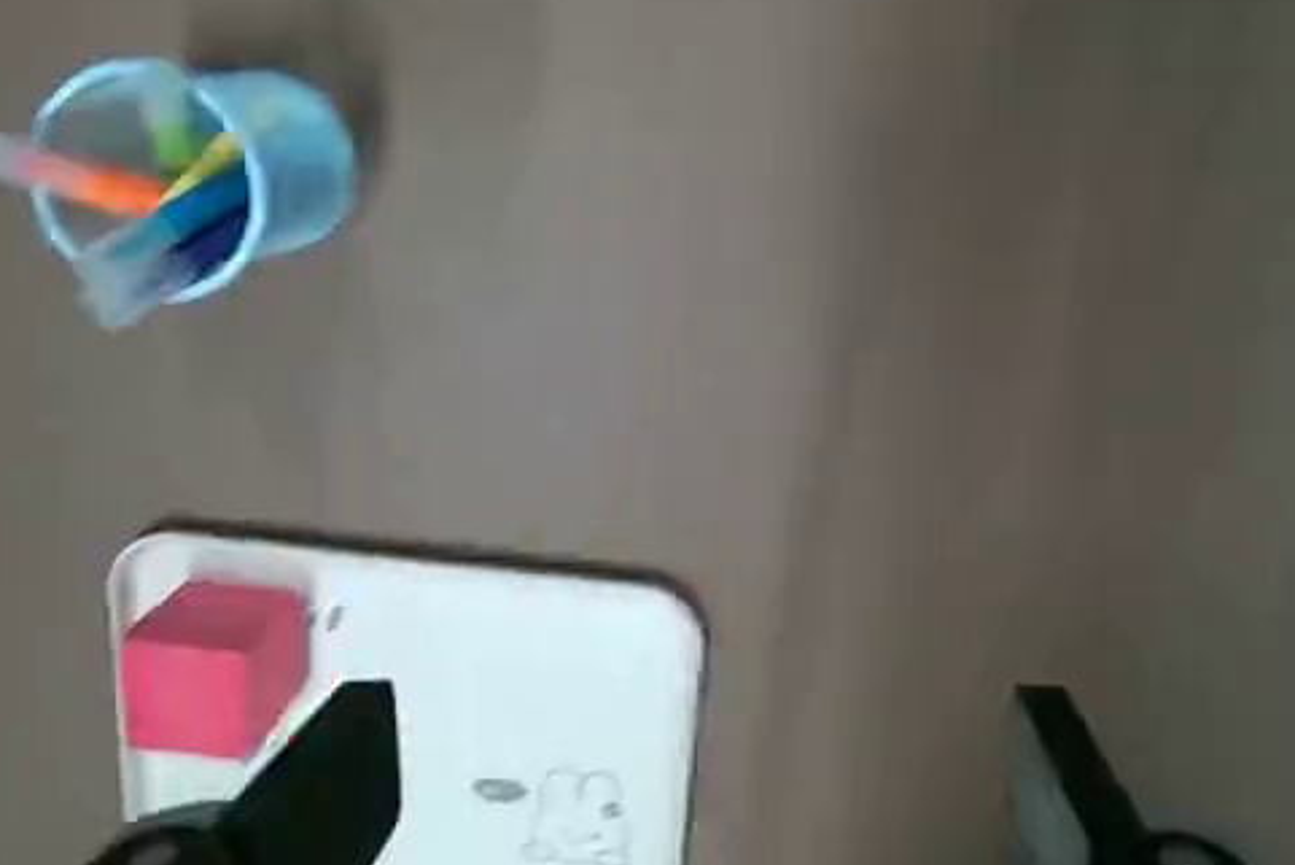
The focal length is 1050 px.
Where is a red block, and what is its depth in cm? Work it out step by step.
Pixel: (214, 664)
Edge pixels: (215, 583), (215, 755)
Size in the image = 755 - 583 = 172 px
Actual size: about 8.4 cm
Depth = focal length * actual size / size in the image = 1050 * 8.4 / 172 = 51.3 cm
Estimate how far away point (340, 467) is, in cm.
52.4
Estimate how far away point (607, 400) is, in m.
0.514
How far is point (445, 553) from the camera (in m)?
0.536
